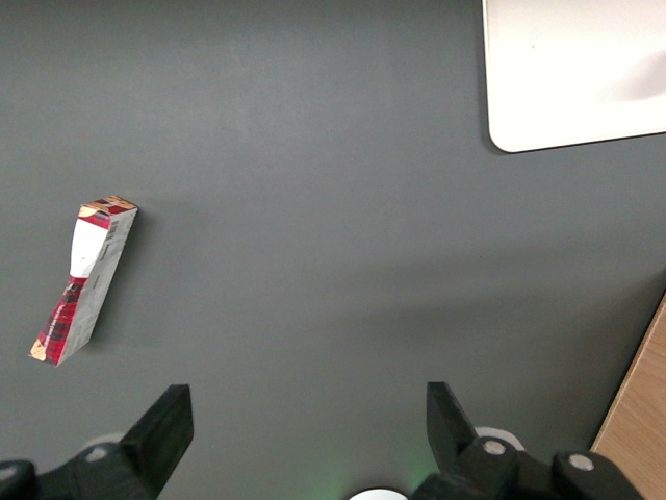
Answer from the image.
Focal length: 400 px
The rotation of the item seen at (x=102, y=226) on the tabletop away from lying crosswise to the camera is 64 deg.
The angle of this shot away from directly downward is 12 deg.
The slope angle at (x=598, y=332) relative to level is 0 deg.
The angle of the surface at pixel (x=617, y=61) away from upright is 90 deg.
